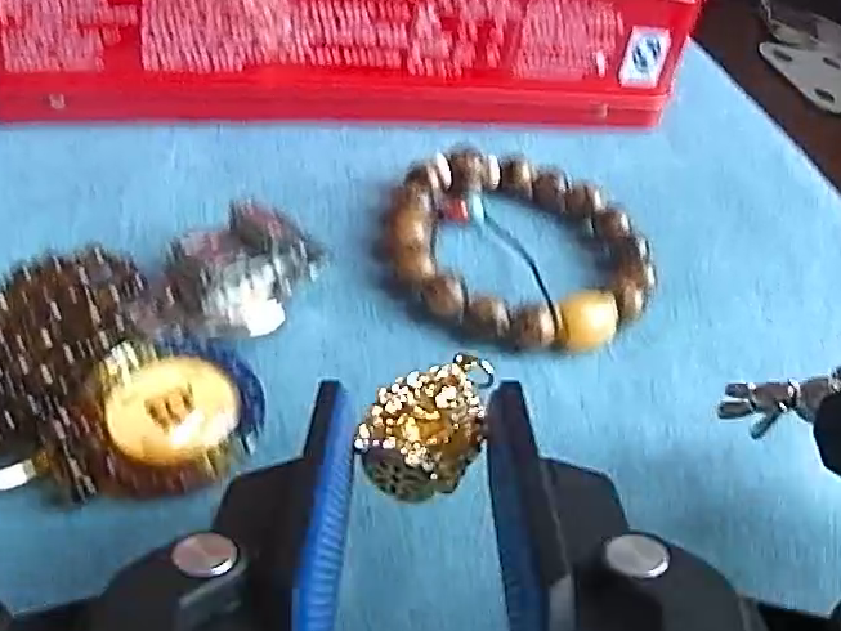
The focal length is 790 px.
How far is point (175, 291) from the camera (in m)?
0.169
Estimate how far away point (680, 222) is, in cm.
23.9
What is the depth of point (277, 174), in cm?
22.4
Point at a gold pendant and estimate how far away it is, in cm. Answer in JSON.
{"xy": [424, 433], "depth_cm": 11.7}
